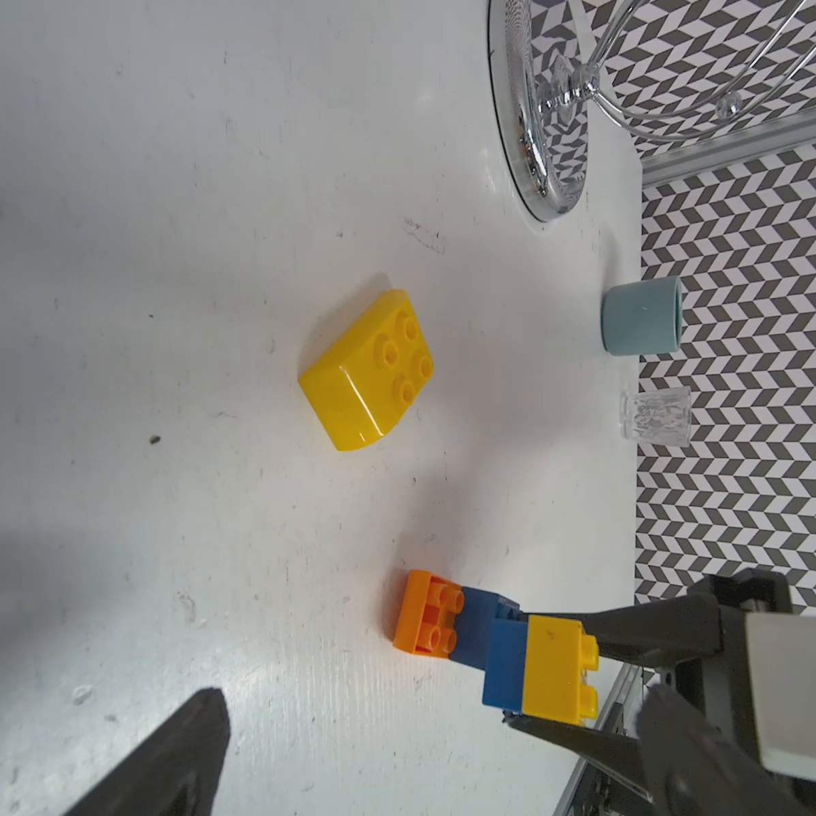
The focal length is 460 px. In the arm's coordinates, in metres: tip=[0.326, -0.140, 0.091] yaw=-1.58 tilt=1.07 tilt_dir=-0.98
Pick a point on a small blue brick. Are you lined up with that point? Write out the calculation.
Small blue brick: at (508, 633)
Spot straight below the gripper: (201, 623)
Gap right in the image ≈ 0.100 m
Gap up in the image ≈ -0.021 m
Image right, in the arm's axes = (cos(yaw), sin(yaw)) = (cos(-1.58), sin(-1.58)) = (-0.009, -1.000)
Image up, in the arm's axes = (-sin(yaw), cos(yaw)) = (1.000, -0.009)
Move = gap right × image right + gap up × image up = 0.100 × (-0.009, -1.000) + (-0.021) × (1.000, -0.009) = (-0.022, -0.100) m
Goal = tip + move = (0.326, -0.140) + (-0.022, -0.100) = (0.304, -0.240) m
Length of the move = √((-0.022)² + (-0.100)²) = 0.102 m
Lined up (within 0.02 m)? 0.102 ≥ 0.02, so no
